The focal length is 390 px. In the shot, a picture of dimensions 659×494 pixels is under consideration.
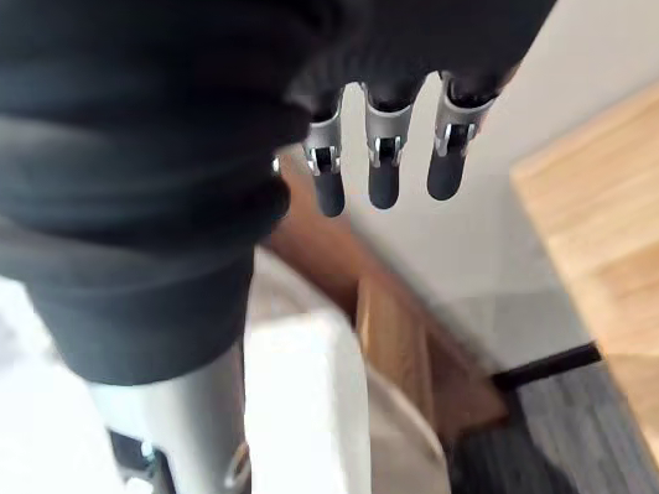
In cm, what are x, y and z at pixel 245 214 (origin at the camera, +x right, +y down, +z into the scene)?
(-1.5, -0.6, 7.0)

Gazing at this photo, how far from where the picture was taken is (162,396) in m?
0.086

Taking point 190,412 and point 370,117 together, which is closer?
point 190,412

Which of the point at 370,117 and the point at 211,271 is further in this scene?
the point at 370,117

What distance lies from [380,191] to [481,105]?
3.00 inches

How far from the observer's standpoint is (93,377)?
83mm

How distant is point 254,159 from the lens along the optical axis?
0.065 meters

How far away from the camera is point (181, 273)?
0.069 meters

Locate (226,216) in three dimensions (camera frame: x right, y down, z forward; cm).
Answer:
(-1.8, -0.5, 6.7)

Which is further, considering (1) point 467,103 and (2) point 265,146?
(1) point 467,103

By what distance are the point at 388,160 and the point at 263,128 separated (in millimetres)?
130

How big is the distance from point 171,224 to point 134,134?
1.6cm

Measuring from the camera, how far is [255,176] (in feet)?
0.225

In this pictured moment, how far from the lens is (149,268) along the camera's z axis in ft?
0.214

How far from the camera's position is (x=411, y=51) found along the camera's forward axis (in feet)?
0.266

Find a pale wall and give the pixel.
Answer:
(597, 31)

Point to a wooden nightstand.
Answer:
(648, 265)

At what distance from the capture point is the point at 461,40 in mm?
82
